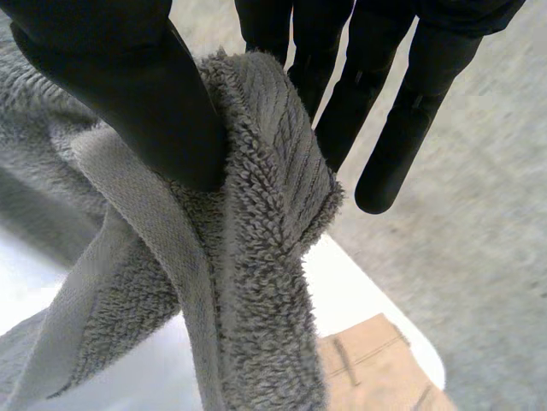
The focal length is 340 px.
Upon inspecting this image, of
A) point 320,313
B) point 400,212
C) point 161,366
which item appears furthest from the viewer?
point 400,212

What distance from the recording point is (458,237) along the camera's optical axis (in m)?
0.588

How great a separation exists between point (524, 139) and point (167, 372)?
0.588m

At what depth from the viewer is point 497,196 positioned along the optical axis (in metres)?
0.548

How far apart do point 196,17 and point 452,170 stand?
2.049 feet

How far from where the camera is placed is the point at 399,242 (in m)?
0.638

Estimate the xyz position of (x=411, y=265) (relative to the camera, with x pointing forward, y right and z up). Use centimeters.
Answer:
(63.5, 26.7, -11.8)

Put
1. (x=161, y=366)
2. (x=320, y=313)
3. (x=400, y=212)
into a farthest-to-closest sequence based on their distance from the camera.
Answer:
(x=400, y=212), (x=320, y=313), (x=161, y=366)

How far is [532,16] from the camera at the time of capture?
48.6 cm

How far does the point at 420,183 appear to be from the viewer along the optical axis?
0.600 metres

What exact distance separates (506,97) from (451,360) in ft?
1.562

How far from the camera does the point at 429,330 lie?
2.108ft

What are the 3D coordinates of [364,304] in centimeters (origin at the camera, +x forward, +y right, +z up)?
(59.3, 16.6, -17.9)

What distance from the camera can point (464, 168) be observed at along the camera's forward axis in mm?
563

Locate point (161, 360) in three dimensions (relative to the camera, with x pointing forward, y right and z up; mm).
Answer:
(304, -98, -143)

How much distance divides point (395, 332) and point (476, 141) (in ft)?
1.125

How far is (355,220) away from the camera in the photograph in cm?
66.9

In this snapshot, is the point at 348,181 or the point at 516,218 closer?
the point at 516,218

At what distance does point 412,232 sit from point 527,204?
0.594ft

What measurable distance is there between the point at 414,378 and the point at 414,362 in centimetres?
2.4

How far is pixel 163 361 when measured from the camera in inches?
11.97

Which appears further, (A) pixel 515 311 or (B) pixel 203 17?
(B) pixel 203 17
